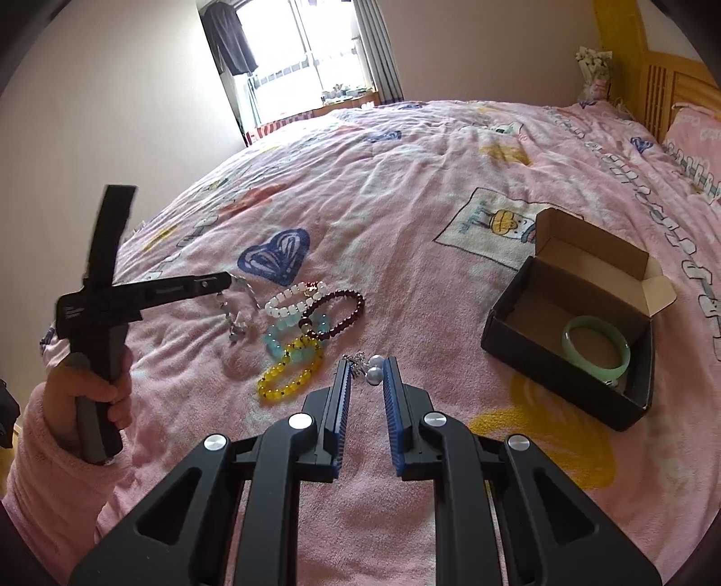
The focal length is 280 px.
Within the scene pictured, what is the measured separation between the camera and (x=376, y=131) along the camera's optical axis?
794 millimetres

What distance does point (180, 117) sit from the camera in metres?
1.342

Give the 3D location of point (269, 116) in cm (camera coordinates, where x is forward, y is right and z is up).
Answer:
(255.1, -107.5, 207.1)

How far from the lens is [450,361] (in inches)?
8.50

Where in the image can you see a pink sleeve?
[56, 484]

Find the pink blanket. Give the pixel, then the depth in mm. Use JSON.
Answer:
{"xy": [406, 203], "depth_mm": 392}

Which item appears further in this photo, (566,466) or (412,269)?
(412,269)

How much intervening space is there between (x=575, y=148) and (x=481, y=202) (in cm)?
42.9

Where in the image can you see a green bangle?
(595, 345)

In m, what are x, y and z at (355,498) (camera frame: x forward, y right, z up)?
(0.153, -0.005, -0.138)

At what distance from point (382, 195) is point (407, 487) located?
402mm

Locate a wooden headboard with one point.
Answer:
[667,90]

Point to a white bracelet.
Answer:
[293, 300]

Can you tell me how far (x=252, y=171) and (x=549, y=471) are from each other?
3.023ft

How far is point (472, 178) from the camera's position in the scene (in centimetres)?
43.0

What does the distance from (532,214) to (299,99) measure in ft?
9.898

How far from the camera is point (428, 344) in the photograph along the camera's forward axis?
0.763ft

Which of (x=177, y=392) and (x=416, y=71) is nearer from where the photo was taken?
(x=177, y=392)

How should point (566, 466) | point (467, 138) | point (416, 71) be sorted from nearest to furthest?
1. point (566, 466)
2. point (467, 138)
3. point (416, 71)

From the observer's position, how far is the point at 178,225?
611 millimetres

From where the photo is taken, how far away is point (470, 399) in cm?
19.0

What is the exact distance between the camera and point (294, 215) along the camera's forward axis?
1.476 feet

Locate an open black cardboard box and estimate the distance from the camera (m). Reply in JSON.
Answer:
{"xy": [509, 334], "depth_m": 0.175}
